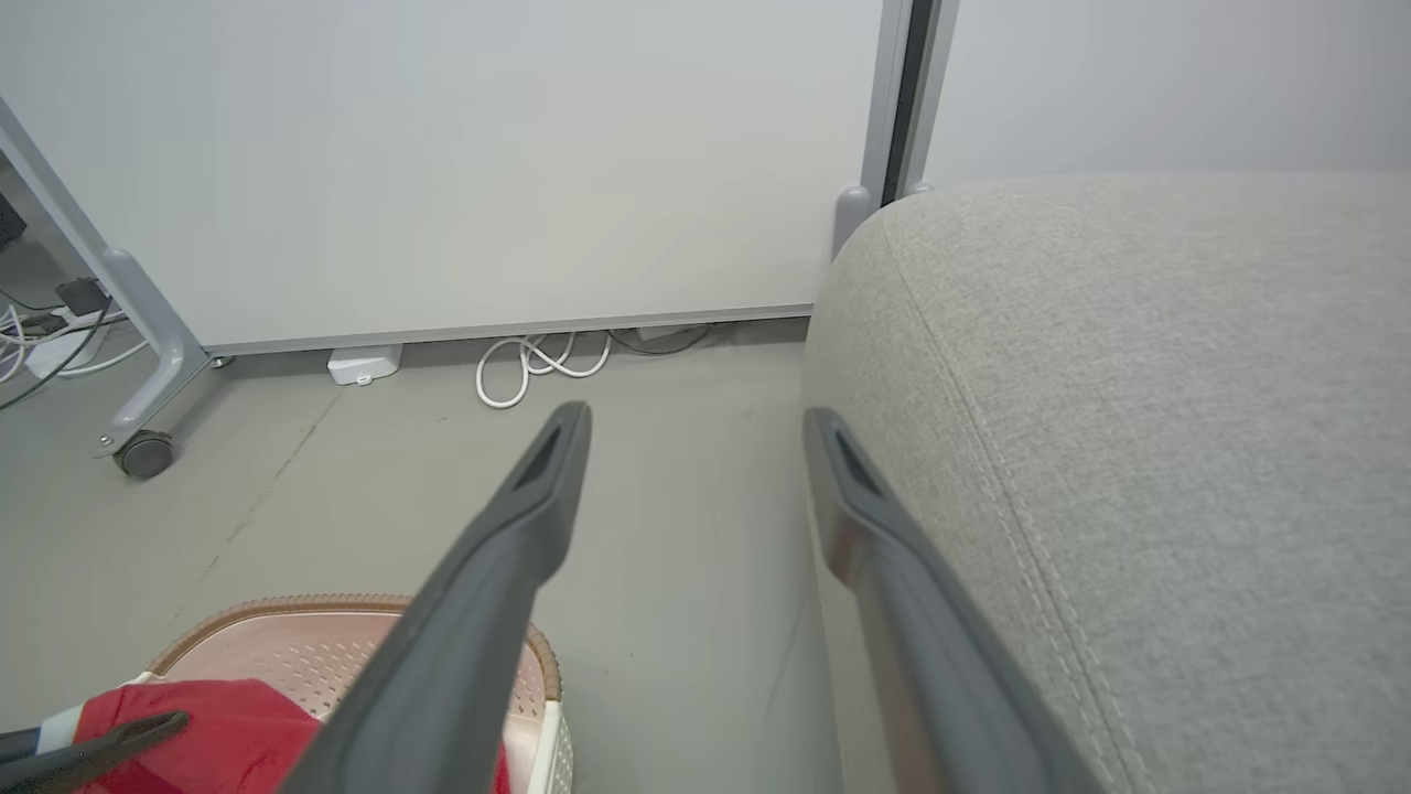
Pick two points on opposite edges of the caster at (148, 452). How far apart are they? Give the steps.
Real size ≈ 6.7 cm
Edges: (127, 474), (167, 434)
Apparent size = √((167 − 127)² + (474 − 434)²) = 57 px
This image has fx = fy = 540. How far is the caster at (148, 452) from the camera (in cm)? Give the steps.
Distance from the camera = focal length × real size / apparent size = 540 × 6.7 / 57 = 63.5 cm
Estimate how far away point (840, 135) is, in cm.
59.6
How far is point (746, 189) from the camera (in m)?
0.64
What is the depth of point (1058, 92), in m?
0.56
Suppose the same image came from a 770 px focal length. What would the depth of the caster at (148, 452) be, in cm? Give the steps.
Distance from the camera = focal length × real size / apparent size = 770 × 6.7 / 57 = 90.5 cm
